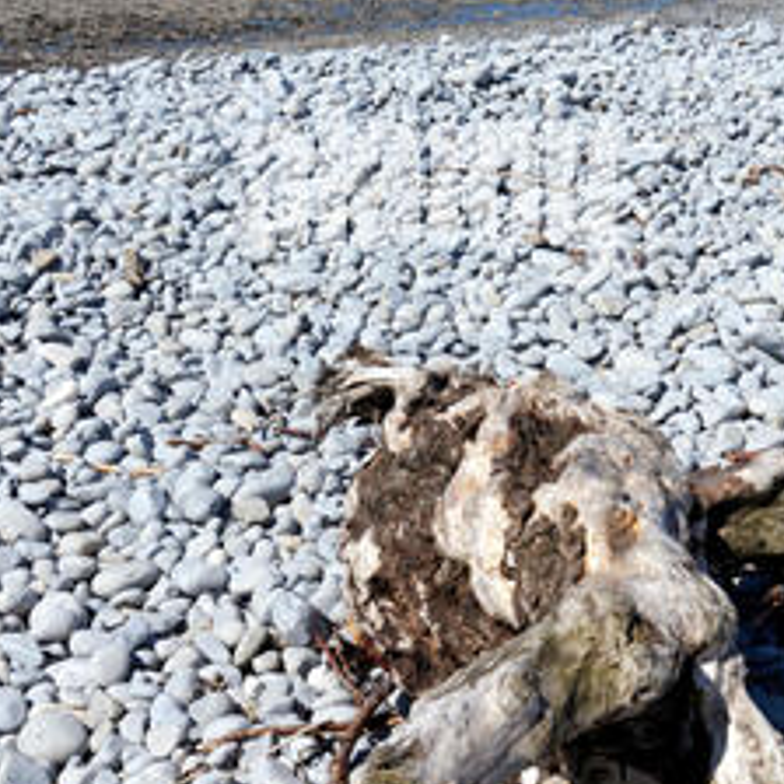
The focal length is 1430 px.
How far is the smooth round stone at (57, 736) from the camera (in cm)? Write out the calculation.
Edge pixels: (17, 738), (88, 738)
Physical size ~ 20.2 cm
Size in the image = 88 - 17 = 71 px
Depth = focal length * physical size / size in the image = 1430 * 20.2 / 71 = 406.8 cm
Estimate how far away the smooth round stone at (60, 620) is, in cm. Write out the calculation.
Edge pixels: (29, 617), (84, 617)
Physical size ~ 18.2 cm
Size in the image = 84 - 29 = 55 px
Depth = focal length * physical size / size in the image = 1430 * 18.2 / 55 = 473.2 cm
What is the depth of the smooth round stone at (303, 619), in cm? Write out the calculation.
Edge pixels: (270, 620), (329, 620)
Physical size ~ 19.0 cm
Size in the image = 329 - 270 = 59 px
Depth = focal length * physical size / size in the image = 1430 * 19.0 / 59 = 460.5 cm
